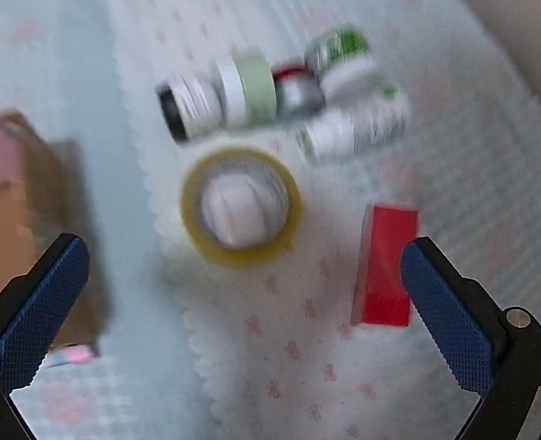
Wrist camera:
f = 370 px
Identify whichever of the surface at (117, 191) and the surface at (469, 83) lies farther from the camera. the surface at (469, 83)
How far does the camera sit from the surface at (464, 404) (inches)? 11 in
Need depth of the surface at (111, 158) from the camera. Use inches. 12 in
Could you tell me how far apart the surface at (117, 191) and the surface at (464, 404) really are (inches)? 15 in
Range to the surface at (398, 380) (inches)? 11 in
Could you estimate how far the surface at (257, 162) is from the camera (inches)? 13 in
